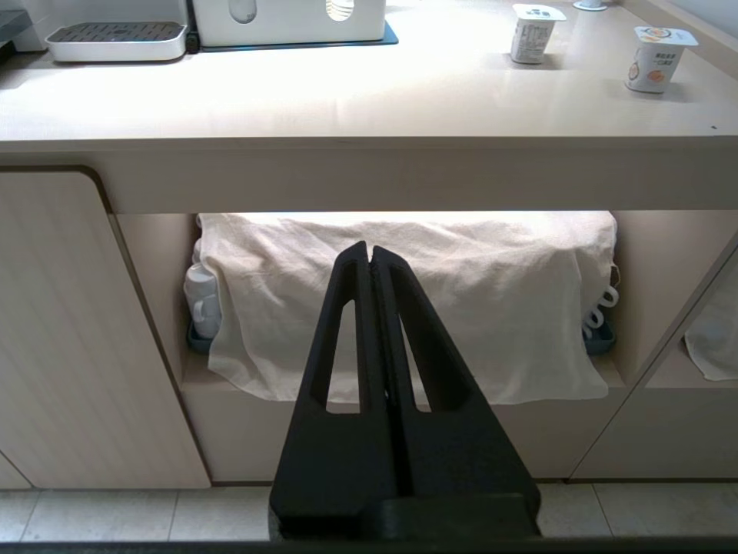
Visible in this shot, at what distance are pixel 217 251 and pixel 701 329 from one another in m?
0.92

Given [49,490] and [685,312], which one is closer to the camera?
[685,312]

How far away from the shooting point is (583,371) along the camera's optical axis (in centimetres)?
92.6

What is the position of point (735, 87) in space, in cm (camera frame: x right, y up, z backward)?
(46.9, 24.4, -68.4)

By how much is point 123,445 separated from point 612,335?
976 mm

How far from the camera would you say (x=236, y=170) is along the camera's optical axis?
22.18 inches

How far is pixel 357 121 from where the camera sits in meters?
0.57

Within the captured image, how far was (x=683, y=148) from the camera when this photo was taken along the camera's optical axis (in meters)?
0.59

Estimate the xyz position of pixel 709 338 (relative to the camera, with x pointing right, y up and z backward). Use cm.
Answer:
(63.6, -11.7, -98.7)

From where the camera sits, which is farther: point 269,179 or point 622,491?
point 622,491

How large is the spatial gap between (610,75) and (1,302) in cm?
90.4

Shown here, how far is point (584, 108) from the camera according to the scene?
0.62 metres

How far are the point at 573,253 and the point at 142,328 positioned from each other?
708mm

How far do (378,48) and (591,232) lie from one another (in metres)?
0.48

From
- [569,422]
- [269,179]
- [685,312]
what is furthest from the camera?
[569,422]

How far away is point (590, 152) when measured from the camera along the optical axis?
1.905ft

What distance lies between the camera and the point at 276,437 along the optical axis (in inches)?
39.18

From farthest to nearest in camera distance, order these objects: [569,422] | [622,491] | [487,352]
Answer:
[622,491], [569,422], [487,352]

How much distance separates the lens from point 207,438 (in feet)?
3.25

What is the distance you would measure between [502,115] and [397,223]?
12.81 inches

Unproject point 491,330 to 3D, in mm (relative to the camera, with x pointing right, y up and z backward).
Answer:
(214, -94, -904)

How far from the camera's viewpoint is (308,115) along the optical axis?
58.0 centimetres

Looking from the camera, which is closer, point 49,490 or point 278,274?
point 278,274
